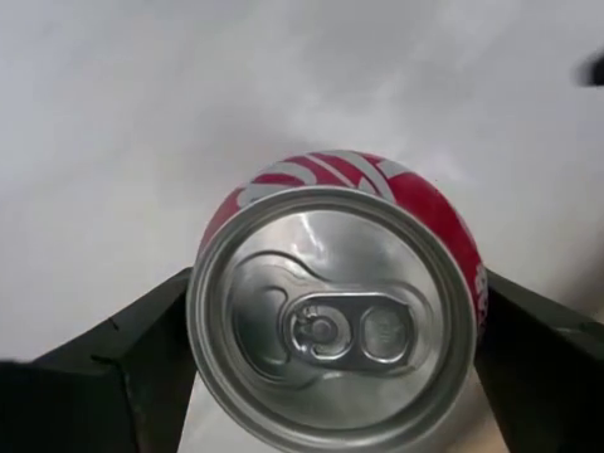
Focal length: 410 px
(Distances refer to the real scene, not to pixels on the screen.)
How long would a straight line from point (310,222) to point (227,332) be? Reply in plain English.
Answer:
Roughly 0.029 metres.
How far into the scene is point (227,332), counting from the camera? Reply in plain English.
Answer:
Roughly 0.086 metres.
Camera-to-point (551,403) range? Reply in plain English.
Answer:
Maybe 0.070 metres.
Determine the distance from point (136,322) to point (215,118). Reply in plain English.
Answer:
Straight line: 0.179 metres.
what is distance of point (230,311) to the camera
Reply in plain English.
Answer:
0.086 metres.
How far does the camera sit from point (136,322)? Reply in plain English.
Answer:
About 0.076 metres.
How far does point (116,278) lie from the point of view of this shot? Reply in plain English.
Answer:
Looks like 0.243 metres.
